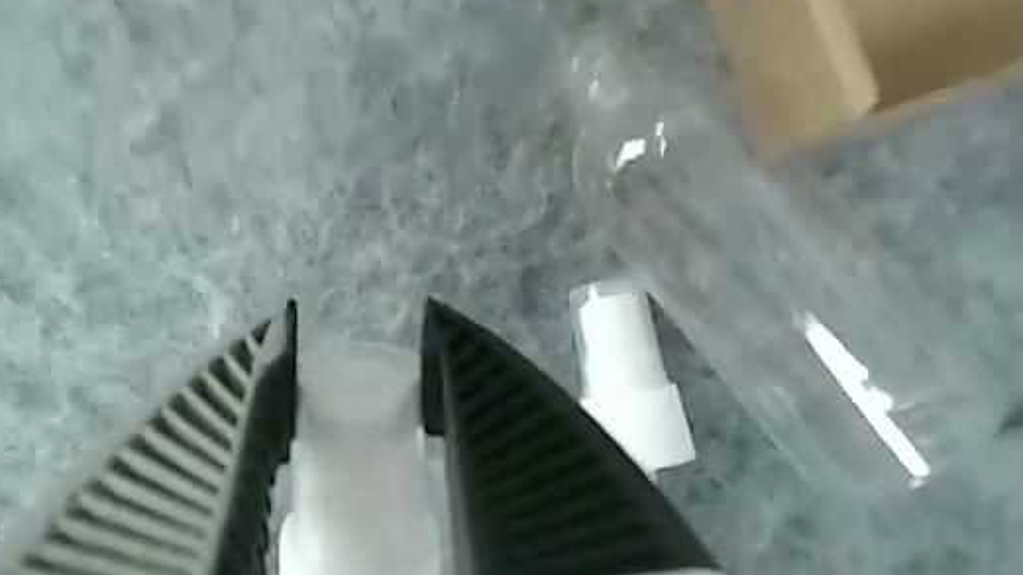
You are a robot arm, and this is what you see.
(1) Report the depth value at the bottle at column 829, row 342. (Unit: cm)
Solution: It's roughly 19.5 centimetres from the lens.
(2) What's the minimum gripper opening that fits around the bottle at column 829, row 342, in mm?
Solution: The bottle at column 829, row 342: about 43 millimetres.
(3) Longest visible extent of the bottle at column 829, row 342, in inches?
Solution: Maybe 4.8 inches.
